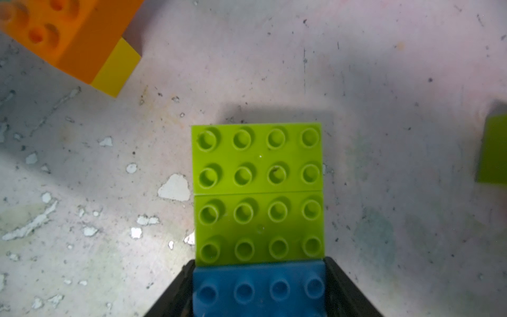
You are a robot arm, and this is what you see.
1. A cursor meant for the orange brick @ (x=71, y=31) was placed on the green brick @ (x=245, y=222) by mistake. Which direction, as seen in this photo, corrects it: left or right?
left
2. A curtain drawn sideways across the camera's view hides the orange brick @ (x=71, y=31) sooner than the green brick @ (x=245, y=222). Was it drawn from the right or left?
left
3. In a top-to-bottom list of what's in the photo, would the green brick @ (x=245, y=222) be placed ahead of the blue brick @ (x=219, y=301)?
yes
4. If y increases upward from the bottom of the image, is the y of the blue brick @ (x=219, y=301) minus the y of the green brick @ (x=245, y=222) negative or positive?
negative
